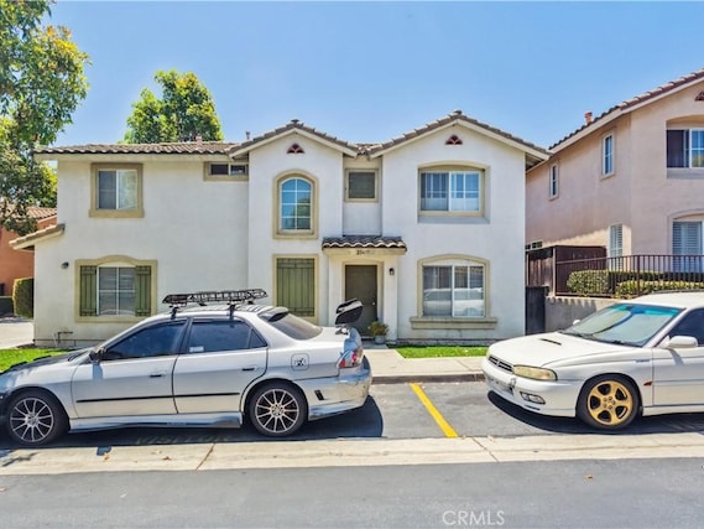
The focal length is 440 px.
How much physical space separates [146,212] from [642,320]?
1188 cm

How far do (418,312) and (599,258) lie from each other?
19.7ft

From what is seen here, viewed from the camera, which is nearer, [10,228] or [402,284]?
[402,284]

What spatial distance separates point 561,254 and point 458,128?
5.70 metres

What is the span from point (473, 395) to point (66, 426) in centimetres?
581

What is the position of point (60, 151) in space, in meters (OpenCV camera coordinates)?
(-8.08, -3.12, 11.91)

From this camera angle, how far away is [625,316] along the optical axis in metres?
6.64

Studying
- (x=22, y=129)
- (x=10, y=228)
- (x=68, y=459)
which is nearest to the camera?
(x=68, y=459)

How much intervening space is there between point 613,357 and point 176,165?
11.5 m

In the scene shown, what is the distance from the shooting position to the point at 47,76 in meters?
8.86

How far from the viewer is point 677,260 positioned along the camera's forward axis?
43.9 ft

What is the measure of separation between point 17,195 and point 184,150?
16.8 meters

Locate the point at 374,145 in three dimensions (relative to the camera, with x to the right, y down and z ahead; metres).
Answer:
(0.68, -3.67, 13.67)

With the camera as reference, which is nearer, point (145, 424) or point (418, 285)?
point (145, 424)

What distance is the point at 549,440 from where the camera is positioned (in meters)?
5.32

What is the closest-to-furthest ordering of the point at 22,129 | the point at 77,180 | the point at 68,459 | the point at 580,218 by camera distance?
the point at 68,459
the point at 22,129
the point at 77,180
the point at 580,218

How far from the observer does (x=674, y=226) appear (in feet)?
46.1

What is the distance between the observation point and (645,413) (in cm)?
567

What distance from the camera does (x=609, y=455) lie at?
4888 millimetres

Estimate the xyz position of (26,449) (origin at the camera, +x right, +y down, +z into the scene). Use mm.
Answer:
(-3917, 2218, 5166)

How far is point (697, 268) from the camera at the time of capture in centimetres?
1335

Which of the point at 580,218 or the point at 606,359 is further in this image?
the point at 580,218

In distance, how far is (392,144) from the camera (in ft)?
40.3
